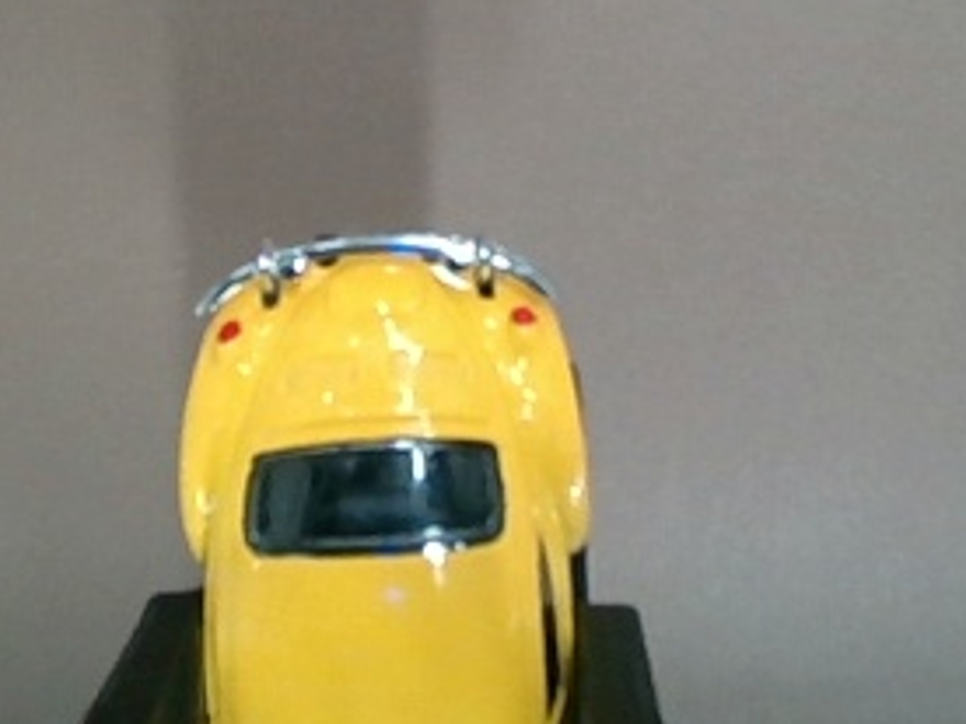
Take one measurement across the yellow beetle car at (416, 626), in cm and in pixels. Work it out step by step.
Real span ~ 3.9 cm
Edges: (204, 631), (575, 623)
Span in the image = sqrt((575 - 204)**2 + (631 - 623)**2) = 371 px
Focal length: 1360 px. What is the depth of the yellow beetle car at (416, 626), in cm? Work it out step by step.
Depth = focal length * real span / span in the image = 1360 * 3.9 / 371 = 14.3 cm
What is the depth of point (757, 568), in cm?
27.4
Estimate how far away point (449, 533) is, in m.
0.14
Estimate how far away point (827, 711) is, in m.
0.28
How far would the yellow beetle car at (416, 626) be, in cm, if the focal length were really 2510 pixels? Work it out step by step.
Depth = focal length * real span / span in the image = 2510 * 3.9 / 371 = 26.4 cm
